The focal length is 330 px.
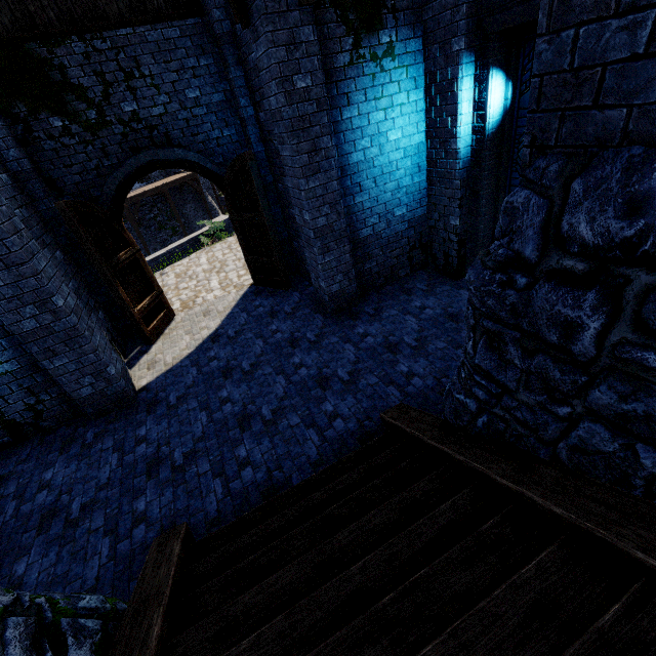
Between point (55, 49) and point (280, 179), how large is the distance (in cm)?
466

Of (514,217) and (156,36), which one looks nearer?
(514,217)

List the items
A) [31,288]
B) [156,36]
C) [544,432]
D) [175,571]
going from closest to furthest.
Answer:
[544,432] < [175,571] < [31,288] < [156,36]

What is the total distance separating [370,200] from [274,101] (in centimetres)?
262

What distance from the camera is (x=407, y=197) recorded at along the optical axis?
748 centimetres

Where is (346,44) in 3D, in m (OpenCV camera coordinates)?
(0.32, -4.86, 5.62)

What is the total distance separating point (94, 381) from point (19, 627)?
4.67m

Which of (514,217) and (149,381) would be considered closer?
(514,217)

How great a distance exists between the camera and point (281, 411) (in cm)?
554

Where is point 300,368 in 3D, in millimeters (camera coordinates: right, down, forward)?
(-526, 784, 6352)

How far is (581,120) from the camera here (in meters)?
1.84

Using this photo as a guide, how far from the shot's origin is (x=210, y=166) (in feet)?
26.0

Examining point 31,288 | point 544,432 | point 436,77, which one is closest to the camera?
point 544,432

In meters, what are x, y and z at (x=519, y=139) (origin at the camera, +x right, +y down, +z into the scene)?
(3.38, -3.33, 5.80)

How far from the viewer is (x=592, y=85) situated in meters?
1.74

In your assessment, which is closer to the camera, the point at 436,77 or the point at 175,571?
the point at 175,571

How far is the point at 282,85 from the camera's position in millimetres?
5230

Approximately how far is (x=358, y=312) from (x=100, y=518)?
5.76 meters

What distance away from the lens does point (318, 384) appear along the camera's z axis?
5887 mm

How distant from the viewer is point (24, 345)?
18.1 feet

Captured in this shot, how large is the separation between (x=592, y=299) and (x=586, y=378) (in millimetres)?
527

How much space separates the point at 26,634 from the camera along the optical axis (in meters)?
2.04

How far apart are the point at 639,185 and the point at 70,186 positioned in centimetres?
936
